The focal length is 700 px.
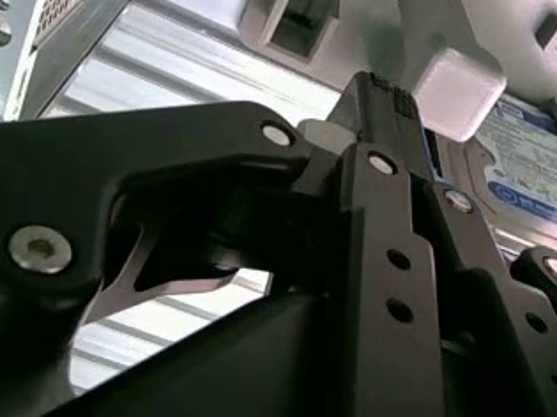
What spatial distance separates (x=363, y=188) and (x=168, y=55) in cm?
29.4

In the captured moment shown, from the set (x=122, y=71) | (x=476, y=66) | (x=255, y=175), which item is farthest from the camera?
(x=122, y=71)

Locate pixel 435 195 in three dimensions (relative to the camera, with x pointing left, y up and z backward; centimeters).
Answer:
(-2.8, 0.2, -12.5)

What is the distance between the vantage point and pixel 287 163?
4.54 inches

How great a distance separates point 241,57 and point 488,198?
17.1cm

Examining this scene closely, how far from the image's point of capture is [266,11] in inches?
14.20

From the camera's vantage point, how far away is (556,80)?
365 mm

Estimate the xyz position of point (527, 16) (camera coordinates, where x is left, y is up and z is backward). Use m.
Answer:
(-0.128, 0.098, -0.346)

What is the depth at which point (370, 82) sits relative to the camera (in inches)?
6.41

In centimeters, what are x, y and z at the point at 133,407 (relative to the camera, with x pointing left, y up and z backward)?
(1.3, -1.8, -6.7)

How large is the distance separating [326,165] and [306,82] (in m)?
0.268

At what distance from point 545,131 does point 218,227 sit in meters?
0.278

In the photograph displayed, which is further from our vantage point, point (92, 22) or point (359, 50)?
point (359, 50)

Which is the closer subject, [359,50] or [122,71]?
[359,50]

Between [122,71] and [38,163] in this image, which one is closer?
[38,163]

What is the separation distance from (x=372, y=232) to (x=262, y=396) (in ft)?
0.106

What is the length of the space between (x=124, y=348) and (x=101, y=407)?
47.4 centimetres

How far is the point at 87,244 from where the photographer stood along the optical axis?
0.256 feet

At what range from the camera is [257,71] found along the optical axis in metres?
0.385

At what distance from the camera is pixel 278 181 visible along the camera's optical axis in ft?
0.372

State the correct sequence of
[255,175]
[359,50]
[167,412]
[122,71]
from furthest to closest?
[122,71], [359,50], [255,175], [167,412]

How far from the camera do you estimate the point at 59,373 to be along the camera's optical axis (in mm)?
77

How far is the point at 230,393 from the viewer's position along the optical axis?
0.238ft
